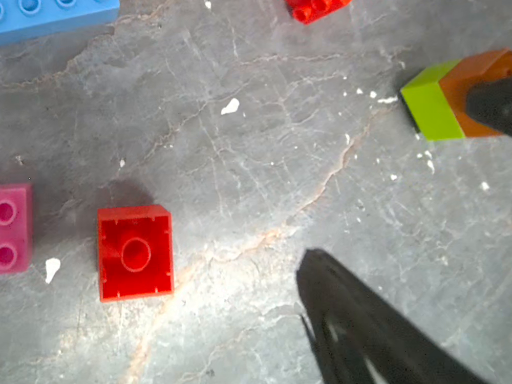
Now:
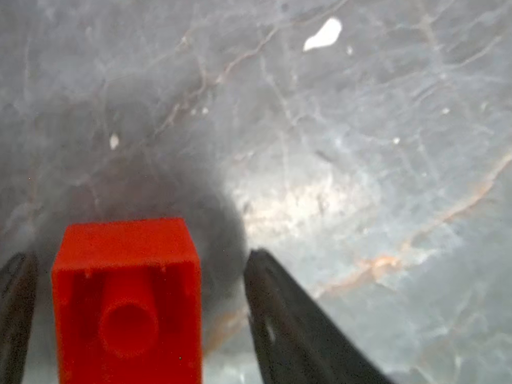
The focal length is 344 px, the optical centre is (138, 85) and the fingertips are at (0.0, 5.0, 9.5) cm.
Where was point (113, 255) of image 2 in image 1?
[128, 212]
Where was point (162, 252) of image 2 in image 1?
[152, 211]
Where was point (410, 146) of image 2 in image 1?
[280, 166]
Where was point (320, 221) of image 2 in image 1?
[235, 210]
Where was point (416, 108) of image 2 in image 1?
[280, 146]
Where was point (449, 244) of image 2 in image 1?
[306, 223]
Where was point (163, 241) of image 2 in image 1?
[152, 211]
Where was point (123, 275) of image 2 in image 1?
[133, 223]
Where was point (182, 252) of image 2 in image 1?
[162, 211]
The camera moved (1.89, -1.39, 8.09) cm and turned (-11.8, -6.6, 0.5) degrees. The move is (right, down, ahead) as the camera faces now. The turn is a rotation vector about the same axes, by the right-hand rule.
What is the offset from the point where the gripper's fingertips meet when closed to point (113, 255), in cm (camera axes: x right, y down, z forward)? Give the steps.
Match in image 1: (128, 212)
Lens distortion: small
Without the rotation = (128, 212) rotated by (11.8, 6.6, -0.5) degrees = (168, 136)
Shift in y = 136 - 255 = -119 px
Pixels from centre = 136 - 85 = 51 px
Depth = (focal length · move down - pixels from centre · move ahead) / shift = (344 · (-1.39) - 51 · 8.09) / (-119) = (-478.16 - 412.59) / (-119) = -890.75 / (-119) = 7.5 cm
Right of the camera ≈ -0.6 cm
Down from the camera ≈ 3.5 cm
From the fingertips = (right, down, depth) - fingertips = (-0.6, 3.5, 7.5) - (0.0, 5.0, 9.5) = (-0.6, -1.5, -2.0) cm
Between the fingers? no
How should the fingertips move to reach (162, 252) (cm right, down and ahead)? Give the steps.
Match in image 1: (152, 211)
Lens distortion: small
Without the rotation = (152, 211) rotated by (11.8, 6.6, -0.5) degrees = (191, 136)
Shift in y = 136 - 252 = -116 px
Pixels from centre = 136 - 85 = 51 px
Depth = (focal length · move down - pixels from centre · move ahead) / shift = (344 · (-1.39) - 51 · 8.09) / (-116) = (-478.16 - 412.59) / (-116) = -890.75 / (-116) = 7.7 cm
Right of the camera ≈ 0.5 cm
Down from the camera ≈ 3.5 cm
From the fingertips = (right, down, depth) - fingertips = (0.5, 3.5, 7.7) - (0.0, 5.0, 9.5) = (0.5, -1.5, -1.8) cm
Between the fingers? no
